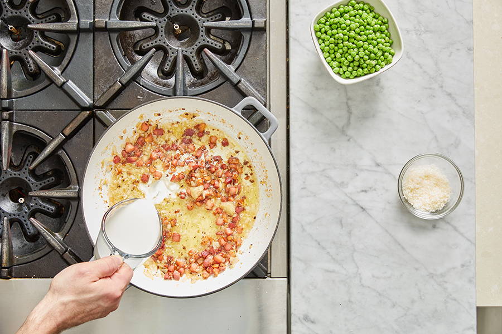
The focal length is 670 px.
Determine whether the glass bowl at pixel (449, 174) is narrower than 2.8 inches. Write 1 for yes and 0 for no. 0
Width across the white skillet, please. 11.7 inches
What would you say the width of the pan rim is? 11.5 inches
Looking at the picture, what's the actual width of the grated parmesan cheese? 2.6 inches
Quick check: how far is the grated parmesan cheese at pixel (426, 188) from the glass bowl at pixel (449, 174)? 1.6 inches
